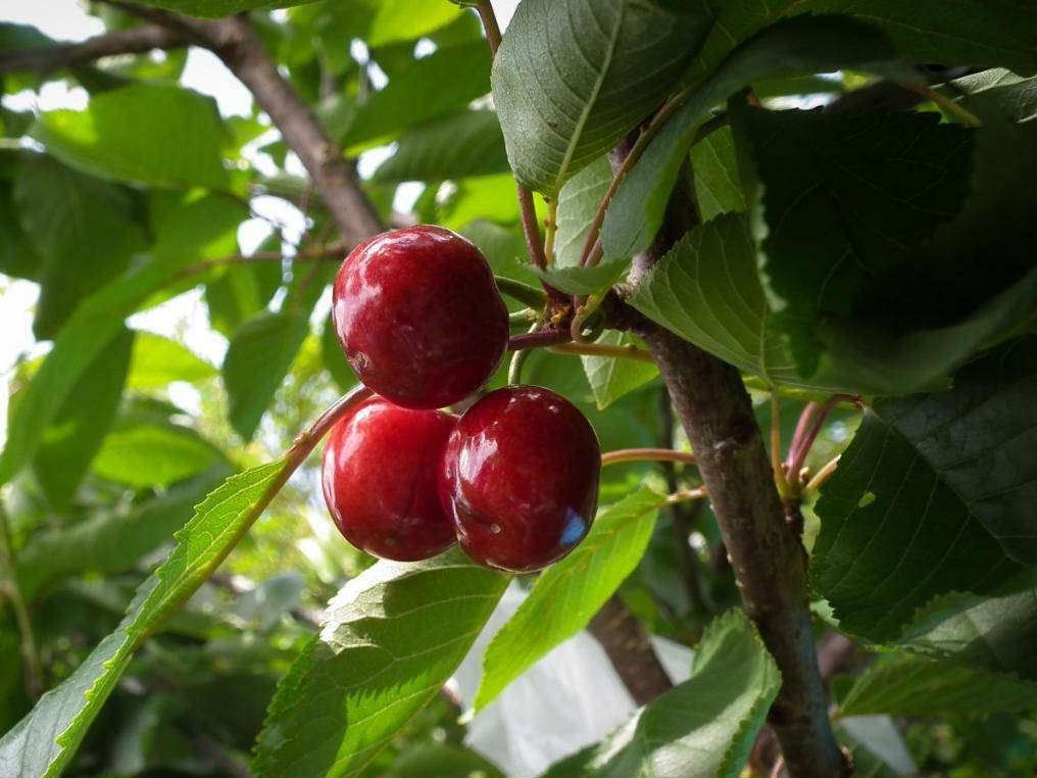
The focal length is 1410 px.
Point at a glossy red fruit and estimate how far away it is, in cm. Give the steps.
Position in the image: (421, 317)
Endpoints: (375, 237), (465, 396)
Span in the image = √((465 - 375)² + (396 - 237)²) = 183 px
Real span ≈ 2.2 cm
Depth = focal length · real span / span in the image = 1410 · 2.2 / 183 = 17.0 cm
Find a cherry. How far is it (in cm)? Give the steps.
Position in the image: (522, 479)
Endpoints: (509, 571), (533, 387)
Span in the image = √((533 - 509)² + (571 - 387)²) = 186 px
Real span ≈ 2.3 cm
Depth = focal length · real span / span in the image = 1410 · 2.3 / 186 = 17.4 cm
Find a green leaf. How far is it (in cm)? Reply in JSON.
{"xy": [100, 672], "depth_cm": 17.1}
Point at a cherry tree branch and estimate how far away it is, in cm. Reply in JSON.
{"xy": [753, 550], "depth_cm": 19.2}
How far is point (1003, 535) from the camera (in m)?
0.165
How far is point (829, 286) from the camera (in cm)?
14.0
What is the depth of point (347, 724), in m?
0.201
